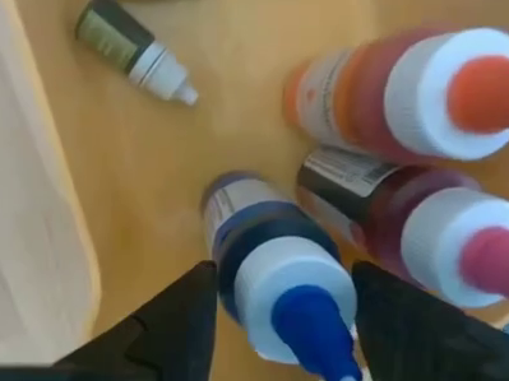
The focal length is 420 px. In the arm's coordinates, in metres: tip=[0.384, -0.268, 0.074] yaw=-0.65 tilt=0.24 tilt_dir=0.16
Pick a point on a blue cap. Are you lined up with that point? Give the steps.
Blue cap: pixel (306, 320)
Where the gripper would land: (277, 283)
Gap right in the picture ≈ 0.000 m
Gap up in the picture ≈ 0.002 m
Picture right, in the arm's axes = (cos(yaw), sin(yaw)) = (cos(-0.65), sin(-0.65)) = (0.796, -0.605)
Picture up, in the arm's axes = (-sin(yaw), cos(yaw)) = (0.605, 0.796)
Move = gap right * picture right + gap up * picture up = 0.000 * (0.796, -0.605) + 0.002 * (0.605, 0.796) = (0.001, 0.002) m
Goal = tip + move = (0.384, -0.268) + (0.001, 0.002) = (0.385, -0.266) m
Distance to move = sqrt(0.001^2 + 0.002^2) = 0.002 m
Lined up (within 0.02 m)? 0.002 < 0.02, so yes
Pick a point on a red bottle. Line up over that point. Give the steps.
Red bottle: pixel (448, 235)
Where the gripper would land: (277, 283)
Gap right in the picture ≈ 0.038 m
Gap up in the picture ≈ 0.015 m
Picture right, in the arm's axes = (cos(yaw), sin(yaw)) = (cos(-0.65), sin(-0.65)) = (0.796, -0.605)
Picture up, in the arm's axes = (-sin(yaw), cos(yaw)) = (0.605, 0.796)
Move = gap right * picture right + gap up * picture up = 0.038 * (0.796, -0.605) + 0.015 * (0.605, 0.796) = (0.039, -0.011) m
Goal = tip + move = (0.384, -0.268) + (0.039, -0.011) = (0.423, -0.279) m
Distance to move = sqrt(0.039^2 + (-0.011)^2) = 0.041 m
Already lined up (within 0.02 m)? 0.041 >= 0.02, so no
